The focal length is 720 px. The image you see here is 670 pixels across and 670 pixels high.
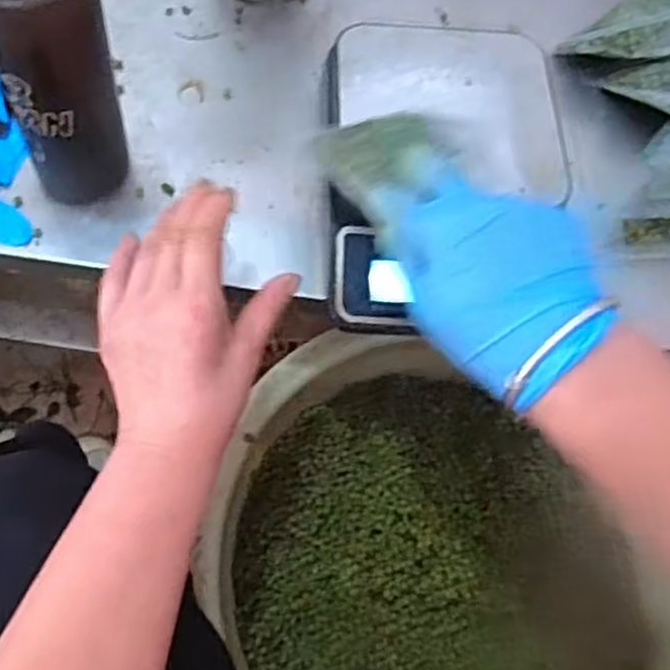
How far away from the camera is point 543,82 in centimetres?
48.6

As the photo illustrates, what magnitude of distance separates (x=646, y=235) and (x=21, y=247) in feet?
1.362

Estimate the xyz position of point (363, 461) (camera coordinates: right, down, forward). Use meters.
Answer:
(0.021, 0.098, 0.596)

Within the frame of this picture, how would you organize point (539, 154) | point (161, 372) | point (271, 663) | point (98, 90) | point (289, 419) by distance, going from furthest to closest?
point (289, 419) → point (271, 663) → point (539, 154) → point (98, 90) → point (161, 372)

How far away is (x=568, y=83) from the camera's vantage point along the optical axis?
0.556 metres

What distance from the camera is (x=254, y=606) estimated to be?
0.557m

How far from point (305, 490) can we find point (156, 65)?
1.136ft

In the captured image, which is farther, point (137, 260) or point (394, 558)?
point (394, 558)

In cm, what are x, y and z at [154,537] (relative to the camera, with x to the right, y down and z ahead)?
(-8.3, 9.1, 33.6)

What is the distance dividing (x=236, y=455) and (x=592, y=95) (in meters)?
0.381

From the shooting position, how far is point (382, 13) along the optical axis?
1.833 ft

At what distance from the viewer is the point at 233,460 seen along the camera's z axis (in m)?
0.536

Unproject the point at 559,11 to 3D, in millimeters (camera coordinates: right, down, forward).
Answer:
(181, -263, 577)

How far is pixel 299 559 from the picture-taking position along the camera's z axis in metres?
0.565

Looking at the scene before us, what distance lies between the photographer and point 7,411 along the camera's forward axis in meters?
0.854

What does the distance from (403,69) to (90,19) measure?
216 millimetres

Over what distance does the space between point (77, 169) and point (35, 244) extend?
2.41 inches

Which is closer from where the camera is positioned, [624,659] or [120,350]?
[120,350]

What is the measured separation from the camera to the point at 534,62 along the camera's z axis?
492mm

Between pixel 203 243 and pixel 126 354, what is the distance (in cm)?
7.0

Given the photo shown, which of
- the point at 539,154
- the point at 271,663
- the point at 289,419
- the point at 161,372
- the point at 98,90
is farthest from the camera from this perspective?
the point at 289,419

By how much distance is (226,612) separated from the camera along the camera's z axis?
21.13 inches
